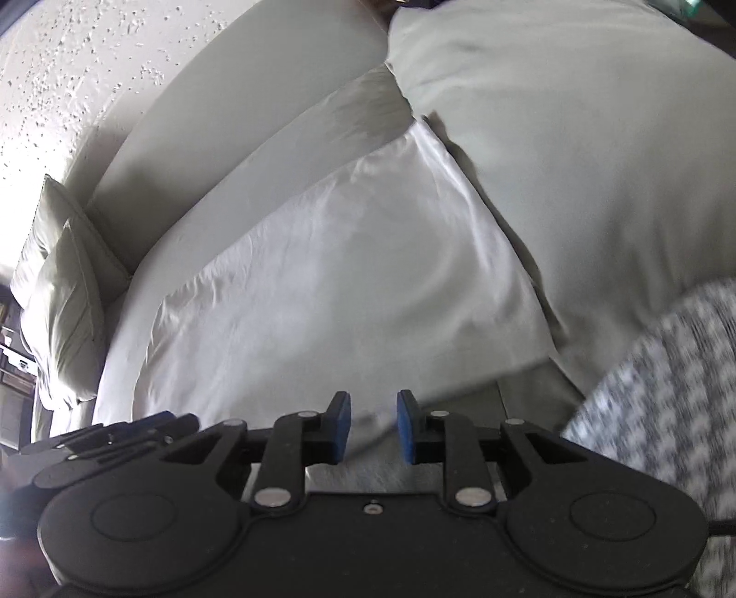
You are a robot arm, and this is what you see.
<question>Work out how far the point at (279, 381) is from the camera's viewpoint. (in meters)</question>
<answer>0.242</answer>
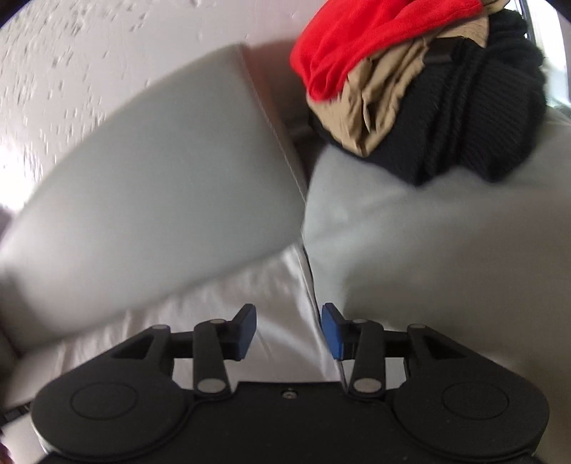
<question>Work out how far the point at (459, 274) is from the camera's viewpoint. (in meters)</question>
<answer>0.118</answer>
